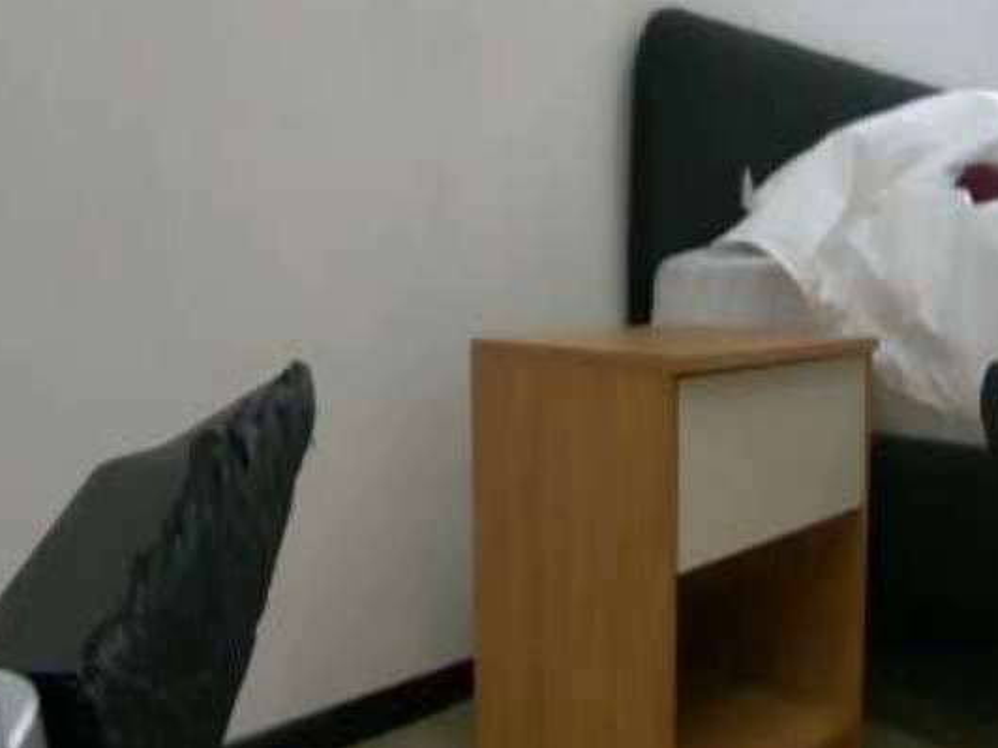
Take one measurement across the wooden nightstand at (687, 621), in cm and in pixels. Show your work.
Real size ≈ 47.9 cm
Opposite edges: (477, 621), (863, 621)
Size in the image = 863 − 477 = 386 px
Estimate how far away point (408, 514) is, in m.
1.281
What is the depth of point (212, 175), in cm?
106.3
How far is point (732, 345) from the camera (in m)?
0.966
